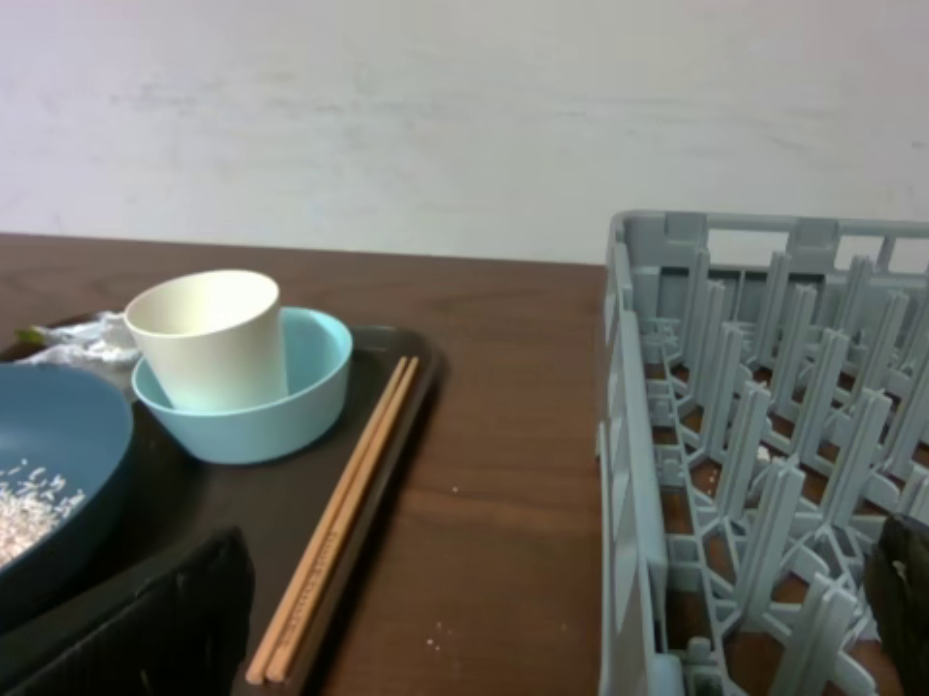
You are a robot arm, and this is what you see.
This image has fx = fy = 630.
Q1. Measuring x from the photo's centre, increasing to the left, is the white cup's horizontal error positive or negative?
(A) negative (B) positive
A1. B

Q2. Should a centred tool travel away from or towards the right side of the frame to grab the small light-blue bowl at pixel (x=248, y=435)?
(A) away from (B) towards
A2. A

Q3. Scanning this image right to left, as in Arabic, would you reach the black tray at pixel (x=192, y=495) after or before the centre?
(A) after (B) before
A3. A

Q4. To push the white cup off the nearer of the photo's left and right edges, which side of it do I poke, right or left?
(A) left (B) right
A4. B

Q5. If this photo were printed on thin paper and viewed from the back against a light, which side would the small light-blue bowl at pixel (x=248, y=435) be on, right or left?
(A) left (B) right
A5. B

